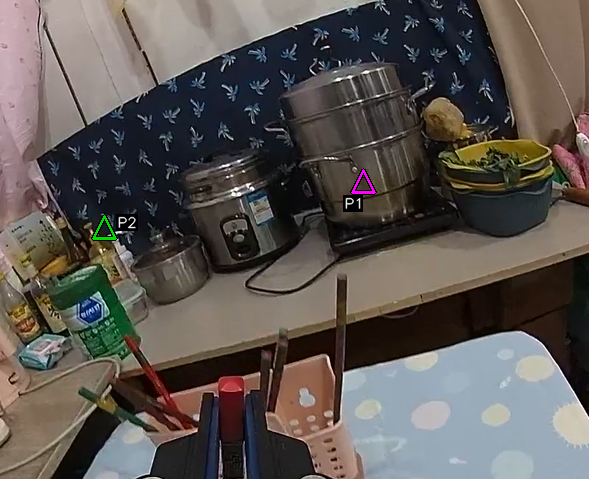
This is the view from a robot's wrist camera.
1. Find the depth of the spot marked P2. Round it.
About 128 centimetres from the camera.
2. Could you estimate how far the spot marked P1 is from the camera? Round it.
It's 82 centimetres away.
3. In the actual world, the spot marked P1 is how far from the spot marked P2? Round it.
Around 89 centimetres, point to point.
